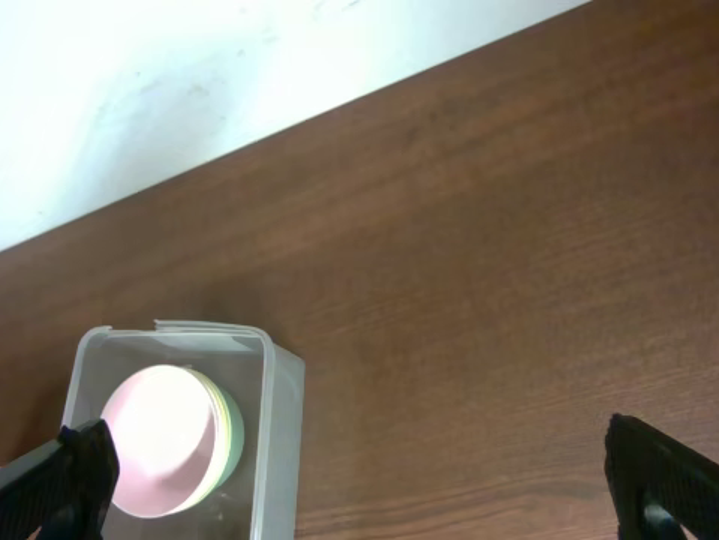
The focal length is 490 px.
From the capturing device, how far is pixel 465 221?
45.2 centimetres

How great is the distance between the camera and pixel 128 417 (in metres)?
0.426

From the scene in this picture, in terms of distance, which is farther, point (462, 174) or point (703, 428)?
point (462, 174)

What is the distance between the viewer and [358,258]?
1.550 ft

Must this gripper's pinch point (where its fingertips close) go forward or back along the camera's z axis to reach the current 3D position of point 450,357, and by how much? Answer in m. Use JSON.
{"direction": "forward", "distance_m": 0.325}

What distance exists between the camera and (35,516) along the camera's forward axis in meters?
0.072

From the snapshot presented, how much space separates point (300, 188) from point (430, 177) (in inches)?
5.45

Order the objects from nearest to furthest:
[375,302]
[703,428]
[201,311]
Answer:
1. [703,428]
2. [375,302]
3. [201,311]

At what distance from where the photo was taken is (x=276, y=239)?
50.6 centimetres

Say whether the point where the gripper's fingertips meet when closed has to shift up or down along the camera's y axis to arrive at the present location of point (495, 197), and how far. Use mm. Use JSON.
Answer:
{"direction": "up", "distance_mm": 102}

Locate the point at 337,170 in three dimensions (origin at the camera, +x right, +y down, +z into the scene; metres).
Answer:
(-0.023, -0.104, 0.509)

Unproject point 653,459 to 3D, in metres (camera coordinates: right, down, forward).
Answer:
(0.049, 0.031, 0.081)

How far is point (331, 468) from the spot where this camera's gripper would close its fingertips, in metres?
0.355

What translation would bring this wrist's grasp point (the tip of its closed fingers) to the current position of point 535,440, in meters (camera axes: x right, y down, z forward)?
(0.140, 0.099, 0.288)

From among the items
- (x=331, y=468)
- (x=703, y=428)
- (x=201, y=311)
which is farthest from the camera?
(x=201, y=311)

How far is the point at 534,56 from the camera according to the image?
48.3 centimetres

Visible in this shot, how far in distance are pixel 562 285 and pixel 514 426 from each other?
12.3 centimetres

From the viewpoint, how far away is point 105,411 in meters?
0.417

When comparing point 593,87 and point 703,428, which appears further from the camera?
point 593,87

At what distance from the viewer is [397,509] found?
1.301 feet

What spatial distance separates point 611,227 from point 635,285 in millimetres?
53

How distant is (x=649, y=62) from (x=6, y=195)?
0.682 m

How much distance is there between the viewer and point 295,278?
1.594 feet

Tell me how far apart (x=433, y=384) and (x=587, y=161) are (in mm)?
241

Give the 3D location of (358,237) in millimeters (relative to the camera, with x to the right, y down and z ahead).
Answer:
(-1, -32, 479)

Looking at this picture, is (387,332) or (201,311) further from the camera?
(201,311)

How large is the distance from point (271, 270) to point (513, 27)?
13.71 inches
